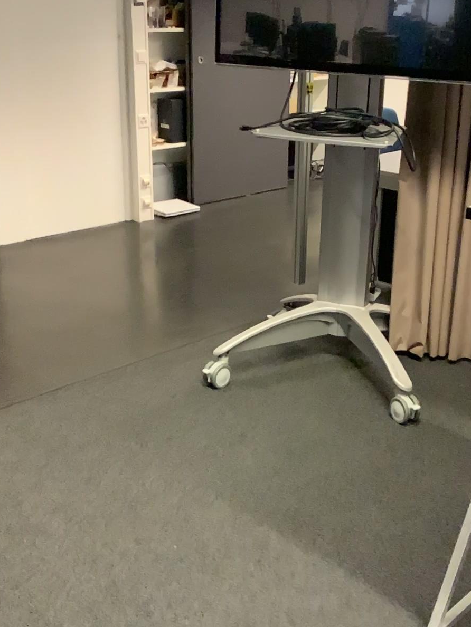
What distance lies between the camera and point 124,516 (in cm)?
256

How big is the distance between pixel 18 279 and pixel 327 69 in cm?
230

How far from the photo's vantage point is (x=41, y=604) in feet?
7.24

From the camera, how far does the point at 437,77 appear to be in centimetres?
298

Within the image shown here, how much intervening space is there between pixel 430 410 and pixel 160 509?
3.93ft

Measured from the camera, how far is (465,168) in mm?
3376

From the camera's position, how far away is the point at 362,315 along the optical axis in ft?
11.4

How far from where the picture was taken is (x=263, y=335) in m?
3.53

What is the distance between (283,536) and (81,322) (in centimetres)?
189

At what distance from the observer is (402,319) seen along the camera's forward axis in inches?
145

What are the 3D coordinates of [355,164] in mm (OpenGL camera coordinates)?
(479, 597, -3350)

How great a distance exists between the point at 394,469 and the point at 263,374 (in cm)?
84

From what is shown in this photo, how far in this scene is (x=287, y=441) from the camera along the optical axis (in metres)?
3.00

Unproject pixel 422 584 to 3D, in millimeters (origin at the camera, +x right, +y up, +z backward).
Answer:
(503, -729, -2274)

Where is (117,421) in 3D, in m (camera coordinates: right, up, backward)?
(-0.43, -0.40, -3.12)

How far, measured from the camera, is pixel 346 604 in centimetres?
220
